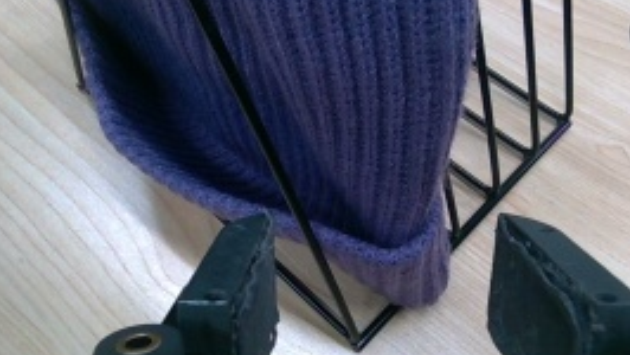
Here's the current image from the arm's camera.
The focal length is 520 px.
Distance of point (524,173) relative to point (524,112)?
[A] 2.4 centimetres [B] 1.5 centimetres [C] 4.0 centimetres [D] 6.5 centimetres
C
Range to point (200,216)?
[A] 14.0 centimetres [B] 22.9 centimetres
B
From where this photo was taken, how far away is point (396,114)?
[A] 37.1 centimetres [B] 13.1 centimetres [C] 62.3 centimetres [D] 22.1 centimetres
B
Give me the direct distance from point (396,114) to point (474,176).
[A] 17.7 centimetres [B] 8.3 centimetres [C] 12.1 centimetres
C
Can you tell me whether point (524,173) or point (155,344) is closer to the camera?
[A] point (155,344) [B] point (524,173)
A
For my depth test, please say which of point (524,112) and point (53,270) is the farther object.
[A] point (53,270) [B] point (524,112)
B
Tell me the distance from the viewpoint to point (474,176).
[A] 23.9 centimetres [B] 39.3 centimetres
A
